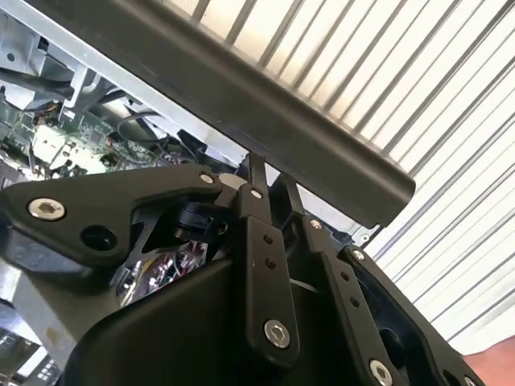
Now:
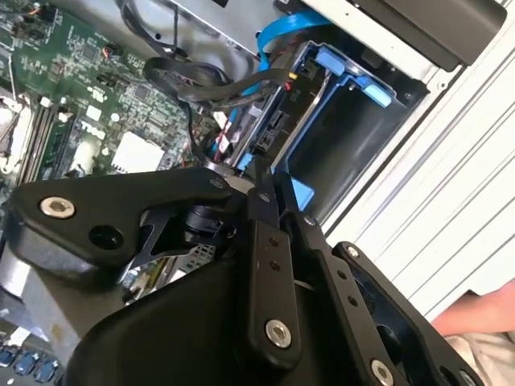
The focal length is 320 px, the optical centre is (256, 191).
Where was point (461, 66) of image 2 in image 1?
[379, 226]
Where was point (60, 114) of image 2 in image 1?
hidden
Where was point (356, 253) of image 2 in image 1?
on the gripper
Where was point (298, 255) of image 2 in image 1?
on the gripper
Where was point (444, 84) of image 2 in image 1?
[366, 238]
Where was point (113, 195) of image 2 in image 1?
on the gripper
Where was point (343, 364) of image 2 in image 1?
on the gripper
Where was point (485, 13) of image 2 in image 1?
[397, 188]
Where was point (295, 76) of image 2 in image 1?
hidden
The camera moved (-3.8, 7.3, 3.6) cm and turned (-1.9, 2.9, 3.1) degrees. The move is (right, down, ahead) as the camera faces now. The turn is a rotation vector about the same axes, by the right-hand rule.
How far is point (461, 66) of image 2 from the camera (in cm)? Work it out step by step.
Match in image 1: (379, 226)
Lens distortion: small
Without the rotation = (379, 226) rotated by (1.9, -2.9, -3.1) degrees = (362, 209)
Parallax in y = 209 - 66 = 143 px
Pixels from centre = 209 - 191 = 18 px
Depth = (focal length * move down - pixels from centre * move ahead) / parallax = (320 * 7.3 - 18 * 3.6) / 143 = (2336 - 64.8) / 143 = 2271.2 / 143 = 15.9 cm
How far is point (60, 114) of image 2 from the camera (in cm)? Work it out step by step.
Match in image 1: hidden, so can't triangulate
Depth: about 31.4 cm
